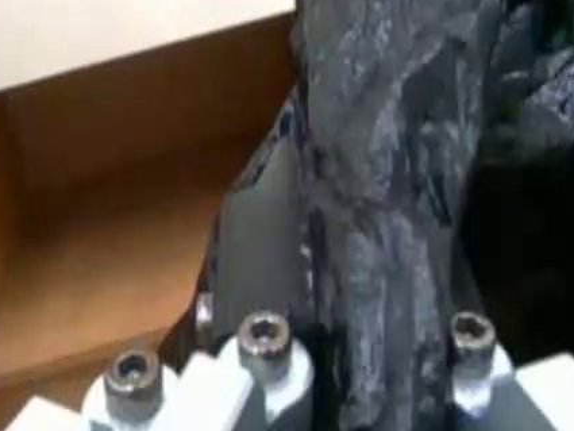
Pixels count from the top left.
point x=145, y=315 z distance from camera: 0.65 m.
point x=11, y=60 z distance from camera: 0.51 m.
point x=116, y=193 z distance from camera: 0.83 m.
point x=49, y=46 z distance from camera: 0.51 m.
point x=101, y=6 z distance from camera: 0.51 m.
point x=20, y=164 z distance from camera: 0.83 m.
